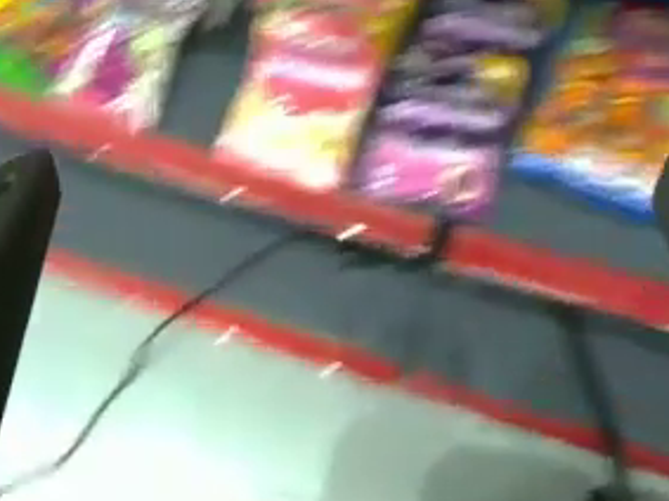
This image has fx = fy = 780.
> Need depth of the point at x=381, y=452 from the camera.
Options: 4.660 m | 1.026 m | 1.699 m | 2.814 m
1.026 m
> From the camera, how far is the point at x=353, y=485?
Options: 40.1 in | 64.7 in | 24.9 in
40.1 in
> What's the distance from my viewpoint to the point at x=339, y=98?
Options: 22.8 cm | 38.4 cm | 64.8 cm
64.8 cm
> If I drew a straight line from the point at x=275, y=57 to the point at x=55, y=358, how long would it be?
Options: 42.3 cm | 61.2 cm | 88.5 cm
61.2 cm
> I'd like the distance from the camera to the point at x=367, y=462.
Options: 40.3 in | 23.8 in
40.3 in
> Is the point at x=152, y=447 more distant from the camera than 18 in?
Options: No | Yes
Yes
